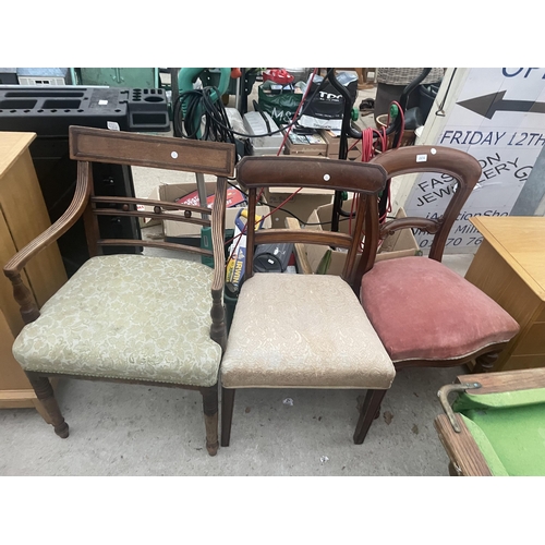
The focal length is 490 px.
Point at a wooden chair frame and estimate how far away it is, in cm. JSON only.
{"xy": [315, 180], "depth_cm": 131.0}
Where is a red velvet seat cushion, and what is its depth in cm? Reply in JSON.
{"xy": [431, 311], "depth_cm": 134.8}
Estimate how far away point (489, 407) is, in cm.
112.6
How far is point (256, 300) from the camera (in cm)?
136.9
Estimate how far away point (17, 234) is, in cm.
130.1
